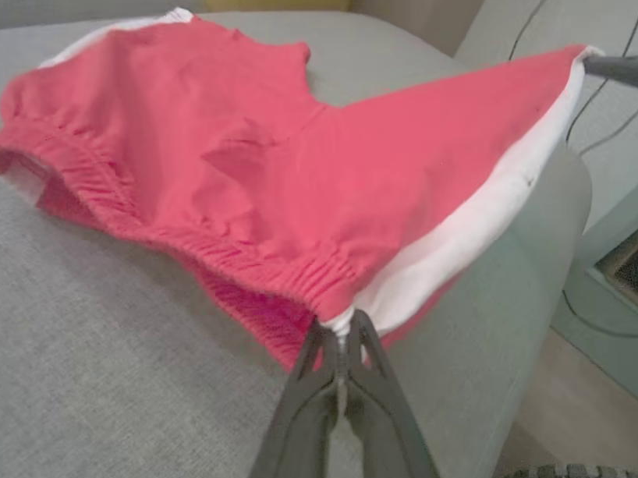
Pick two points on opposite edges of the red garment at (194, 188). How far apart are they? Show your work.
Actual span ≈ 23.2 cm
Endpoints: (8, 175), (515, 212)
Span in the image = √((515 − 8)² + (212 − 175)²) = 508 px
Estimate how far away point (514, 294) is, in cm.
32.1
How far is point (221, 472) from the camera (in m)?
0.156
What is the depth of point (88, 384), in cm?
15.3
